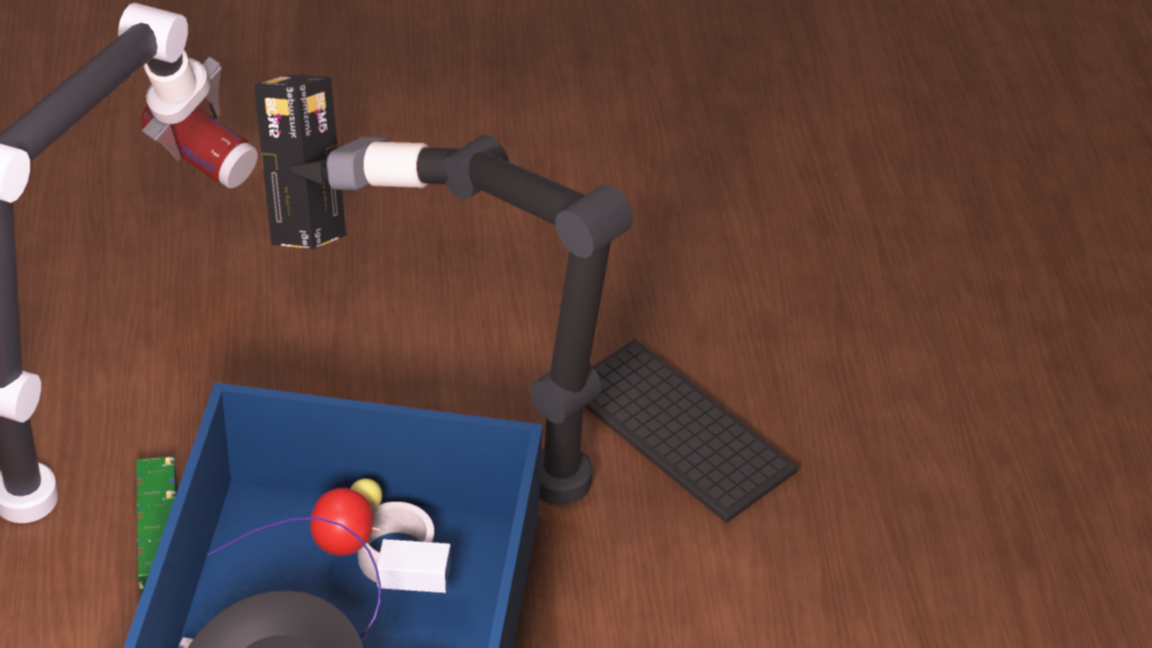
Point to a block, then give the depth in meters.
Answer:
(414, 565), 2.608 meters

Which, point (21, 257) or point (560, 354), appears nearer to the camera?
point (560, 354)

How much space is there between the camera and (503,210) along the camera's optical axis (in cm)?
318.3

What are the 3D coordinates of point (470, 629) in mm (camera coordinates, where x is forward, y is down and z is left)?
(2654, 364, 126)

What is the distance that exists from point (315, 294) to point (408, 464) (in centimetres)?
40.7

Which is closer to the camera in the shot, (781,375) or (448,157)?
(448,157)

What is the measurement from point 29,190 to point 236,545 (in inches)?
28.87

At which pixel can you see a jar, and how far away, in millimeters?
(211,147), 2937 millimeters

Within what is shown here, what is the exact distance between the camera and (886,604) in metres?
2.712

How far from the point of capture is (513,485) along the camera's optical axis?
2.733 m

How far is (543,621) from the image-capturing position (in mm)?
2671

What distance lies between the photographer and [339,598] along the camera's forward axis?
105.47 inches

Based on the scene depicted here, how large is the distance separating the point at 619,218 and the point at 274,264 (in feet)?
2.547

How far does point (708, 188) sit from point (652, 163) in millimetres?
96

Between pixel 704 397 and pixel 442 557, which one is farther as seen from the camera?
pixel 704 397

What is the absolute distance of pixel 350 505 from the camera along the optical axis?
2.624 meters

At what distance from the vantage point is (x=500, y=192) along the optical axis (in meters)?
2.658

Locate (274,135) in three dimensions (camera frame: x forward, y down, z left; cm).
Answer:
(284.3, -24.0, 38.4)

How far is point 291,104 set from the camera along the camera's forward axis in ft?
9.233
